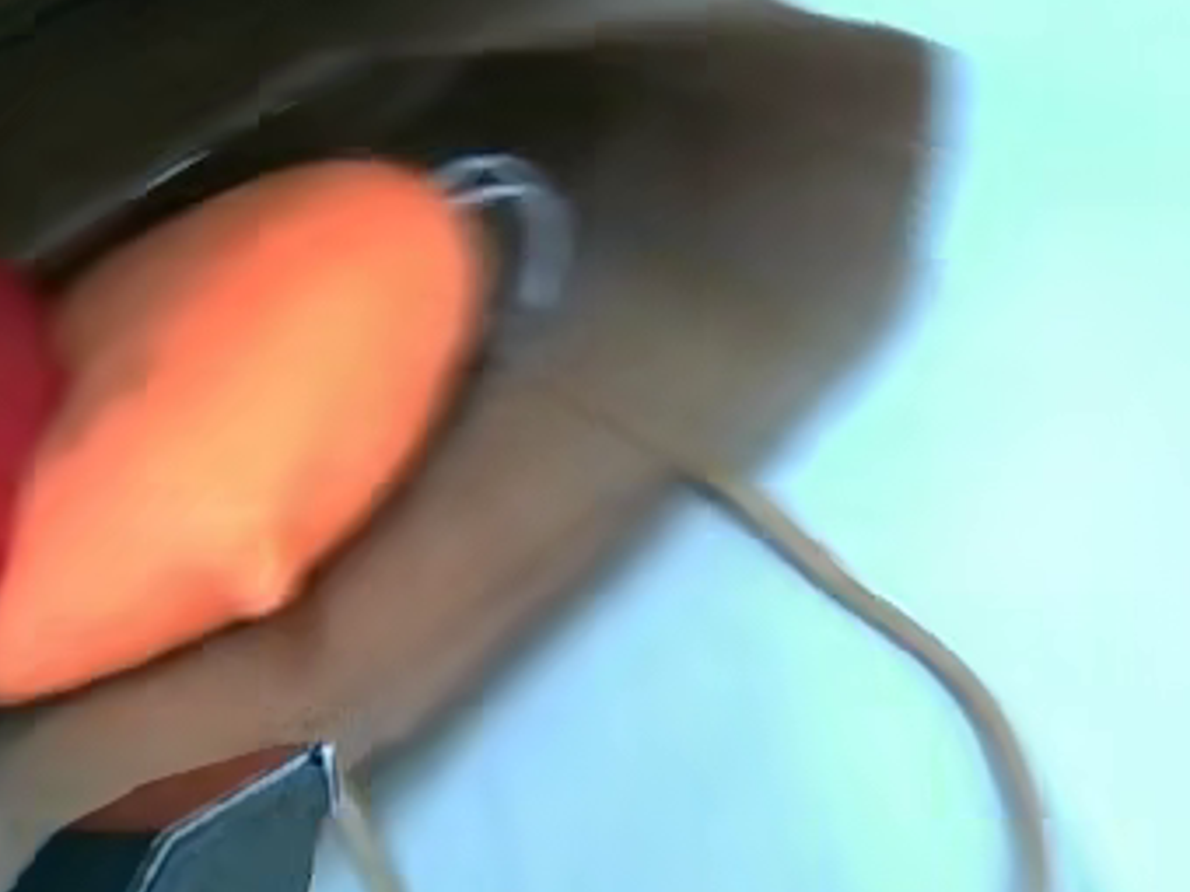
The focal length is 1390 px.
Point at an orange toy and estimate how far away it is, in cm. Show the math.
Position in the image: (267, 351)
Opposite edges: (69, 401), (386, 488)
Size in the image = √((386 − 69)² + (488 − 401)²) = 329 px
Actual size ≈ 4.6 cm
Depth = focal length × actual size ÷ size in the image = 1390 × 4.6 ÷ 329 = 19.4 cm
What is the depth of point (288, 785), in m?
0.092
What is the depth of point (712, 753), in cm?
17.6
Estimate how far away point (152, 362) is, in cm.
19.2
